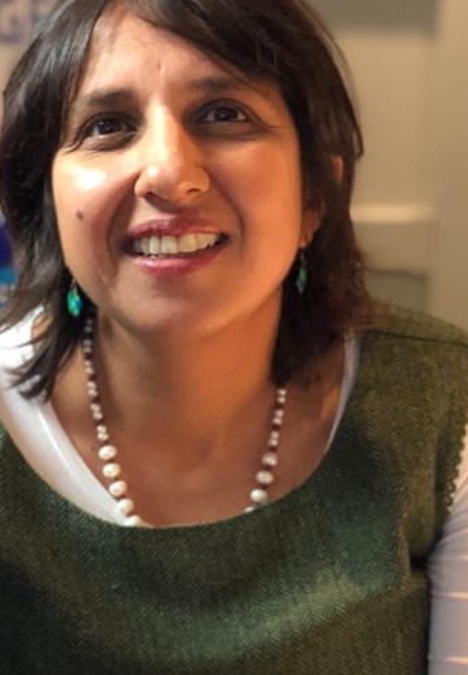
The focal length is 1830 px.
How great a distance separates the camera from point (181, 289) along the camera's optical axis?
131 cm

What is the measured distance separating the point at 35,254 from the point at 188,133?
0.23 meters

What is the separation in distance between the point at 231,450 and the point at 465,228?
1867 mm

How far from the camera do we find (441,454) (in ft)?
4.58

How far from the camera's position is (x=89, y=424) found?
1.43m

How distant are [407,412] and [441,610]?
0.15 m

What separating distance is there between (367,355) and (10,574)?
1.11ft

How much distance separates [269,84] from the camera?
1366mm

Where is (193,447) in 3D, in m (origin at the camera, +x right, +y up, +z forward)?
(-0.03, -0.09, 1.43)

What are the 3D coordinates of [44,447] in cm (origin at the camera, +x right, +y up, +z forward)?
(-14, -8, 139)

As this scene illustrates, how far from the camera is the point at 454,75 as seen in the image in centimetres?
320

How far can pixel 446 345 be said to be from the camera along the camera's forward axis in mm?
1463

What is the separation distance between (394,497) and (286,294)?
23 centimetres

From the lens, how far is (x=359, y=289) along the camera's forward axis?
1.52 meters

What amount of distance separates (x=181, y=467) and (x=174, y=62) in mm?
312

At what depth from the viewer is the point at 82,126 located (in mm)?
1365

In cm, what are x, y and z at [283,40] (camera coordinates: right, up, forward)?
(4, 22, 137)

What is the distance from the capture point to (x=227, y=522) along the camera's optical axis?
135 cm
